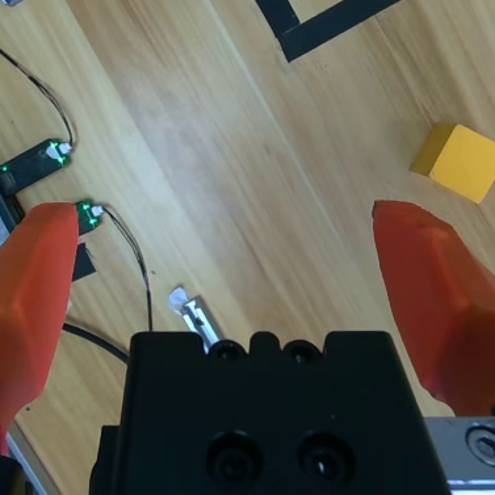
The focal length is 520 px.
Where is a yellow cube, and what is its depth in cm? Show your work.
Pixel: (458, 159)
Edge pixels: (446, 186), (474, 131)
Span in the image = sqrt((474 - 446)^2 + (186 - 131)^2) = 62 px
Real span ≈ 3.9 cm
Distance = focal length * real span / span in the image = 520 * 3.9 / 62 = 32.7 cm
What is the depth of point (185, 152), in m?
0.38
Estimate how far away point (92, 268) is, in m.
0.40
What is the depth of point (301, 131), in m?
0.38
